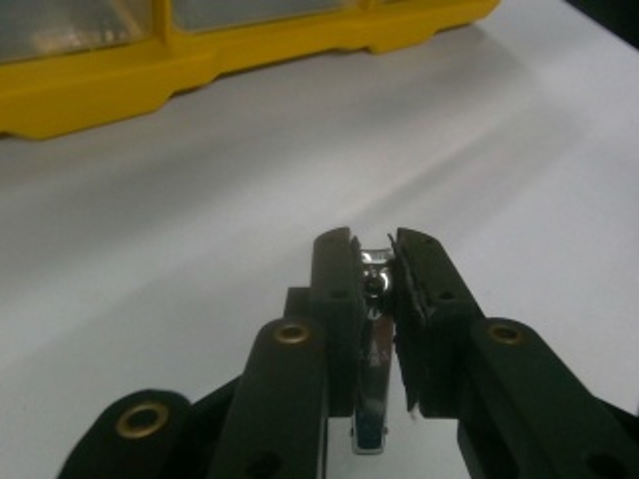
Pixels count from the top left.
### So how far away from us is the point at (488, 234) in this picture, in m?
Estimated at 0.207 m.

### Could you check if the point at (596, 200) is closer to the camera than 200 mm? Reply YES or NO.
NO.

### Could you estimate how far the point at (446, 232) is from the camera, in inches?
7.9 in.

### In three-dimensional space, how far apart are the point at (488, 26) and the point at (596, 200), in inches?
Roughly 6.9 in in a straight line.

